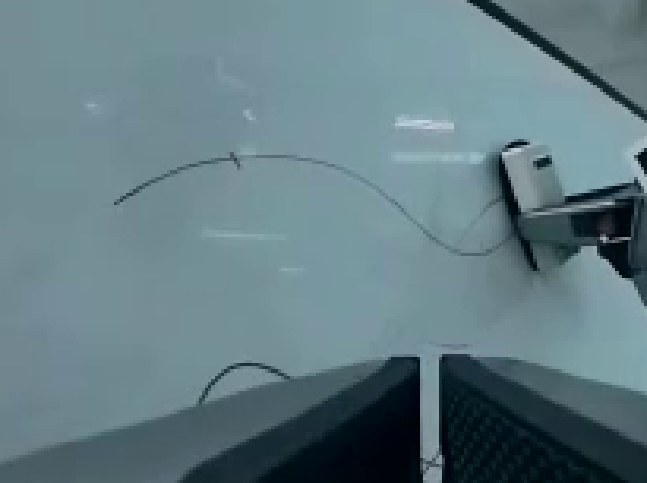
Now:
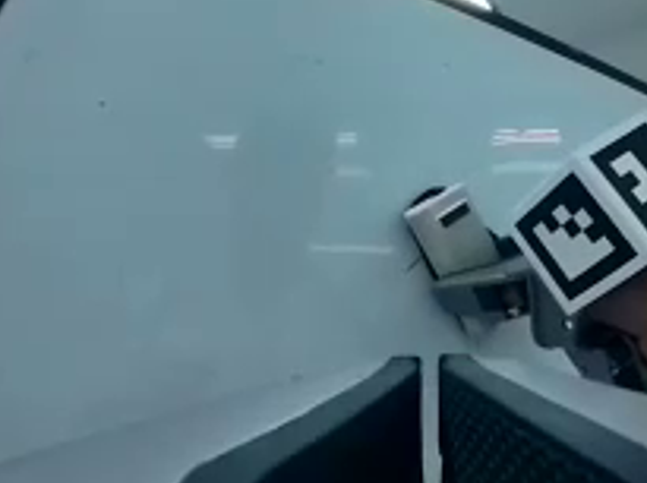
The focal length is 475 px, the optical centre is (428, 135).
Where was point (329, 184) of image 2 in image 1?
[22, 65]
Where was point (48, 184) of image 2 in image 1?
out of view
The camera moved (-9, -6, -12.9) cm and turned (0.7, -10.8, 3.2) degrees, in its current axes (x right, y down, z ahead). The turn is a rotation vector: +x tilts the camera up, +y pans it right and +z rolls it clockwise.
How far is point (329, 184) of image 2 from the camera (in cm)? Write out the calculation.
Match in image 1: (22, 65)
Lens distortion: too large to triangulate
Depth by eye ≈ 36.2 cm
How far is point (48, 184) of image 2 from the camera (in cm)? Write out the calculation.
Match in image 1: out of view, so can't triangulate
Depth by eye ≈ 25.7 cm
